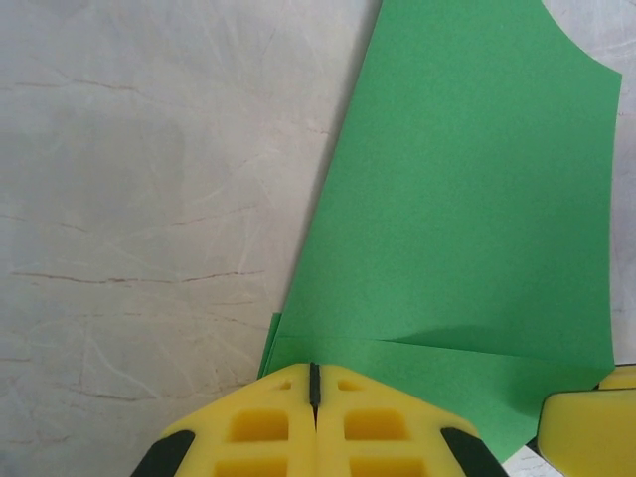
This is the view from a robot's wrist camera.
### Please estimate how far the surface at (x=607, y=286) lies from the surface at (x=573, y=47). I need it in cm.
9.3

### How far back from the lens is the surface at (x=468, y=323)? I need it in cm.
11.8

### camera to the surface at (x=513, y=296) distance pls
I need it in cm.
12.7

